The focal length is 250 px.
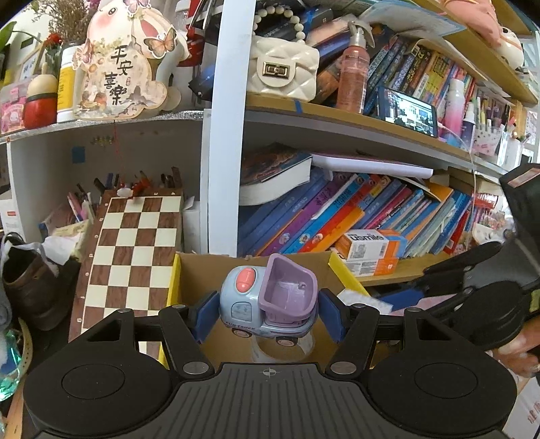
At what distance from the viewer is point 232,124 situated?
27.7 centimetres

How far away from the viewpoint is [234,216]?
32.8 centimetres

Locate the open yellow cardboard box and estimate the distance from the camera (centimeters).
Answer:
(173, 287), 27.4 centimeters

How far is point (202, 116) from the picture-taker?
0.33m

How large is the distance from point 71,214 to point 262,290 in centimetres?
56.1

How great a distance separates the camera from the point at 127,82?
223 millimetres

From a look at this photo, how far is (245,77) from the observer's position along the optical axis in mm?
254

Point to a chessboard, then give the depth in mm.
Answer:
(134, 256), 312 mm

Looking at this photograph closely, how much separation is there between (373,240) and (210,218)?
29.7 centimetres

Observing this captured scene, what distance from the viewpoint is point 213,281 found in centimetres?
35.7

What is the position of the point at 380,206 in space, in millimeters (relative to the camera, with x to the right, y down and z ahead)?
(226, -56, 481)

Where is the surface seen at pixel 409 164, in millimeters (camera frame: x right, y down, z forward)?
(227, -113, 358)

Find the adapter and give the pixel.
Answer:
[365,298]

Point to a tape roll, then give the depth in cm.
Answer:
(303, 344), 29.3 cm

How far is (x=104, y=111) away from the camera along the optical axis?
0.770 feet

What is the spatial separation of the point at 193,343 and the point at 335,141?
0.60 m

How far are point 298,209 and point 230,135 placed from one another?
20.6 centimetres

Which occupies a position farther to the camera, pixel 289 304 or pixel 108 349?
pixel 289 304

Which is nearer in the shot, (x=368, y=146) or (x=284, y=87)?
(x=284, y=87)

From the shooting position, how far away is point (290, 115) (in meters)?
0.40

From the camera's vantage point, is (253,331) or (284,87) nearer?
(253,331)
